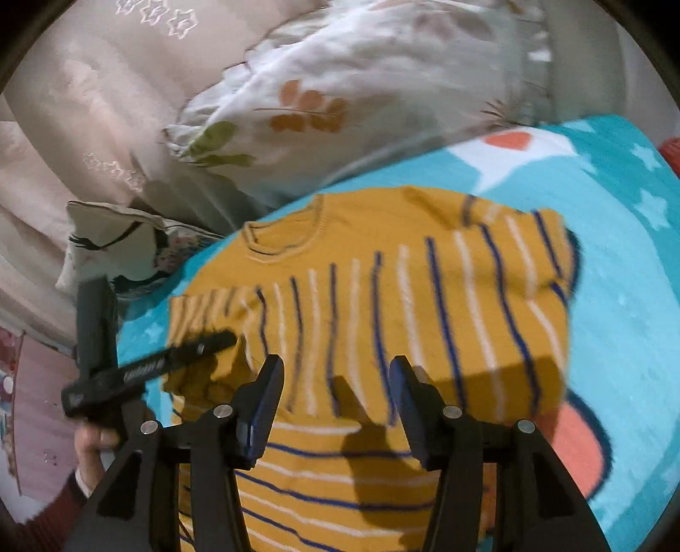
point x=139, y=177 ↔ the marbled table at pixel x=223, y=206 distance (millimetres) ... No marbled table in view.
point x=216, y=423 range from camera (millimetres) ... 69
pixel of the small eyelash-print cushion ... x=123, y=242
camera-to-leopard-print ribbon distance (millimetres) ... Not in view.
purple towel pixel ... Can't see any purple towel.
